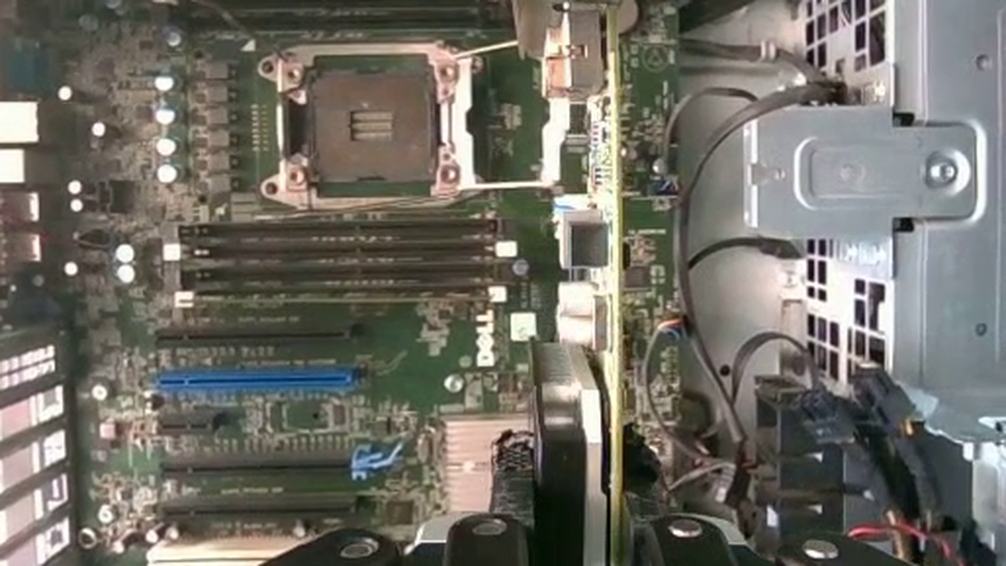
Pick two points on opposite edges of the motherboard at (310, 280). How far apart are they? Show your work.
Real size ~ 28.4 cm
Endpoints: (59, 280), (672, 280)
Size in pixels = 672 - 59 = 613 px
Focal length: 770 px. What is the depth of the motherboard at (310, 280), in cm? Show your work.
Distance = focal length * real size / size in pixels = 770 * 28.4 / 613 = 35.7 cm
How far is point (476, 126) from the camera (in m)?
0.351
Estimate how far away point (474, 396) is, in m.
0.363
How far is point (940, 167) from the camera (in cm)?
28.5
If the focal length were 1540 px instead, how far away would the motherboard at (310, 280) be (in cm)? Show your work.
Distance = focal length * real size / size in pixels = 1540 * 28.4 / 613 = 71.3 cm
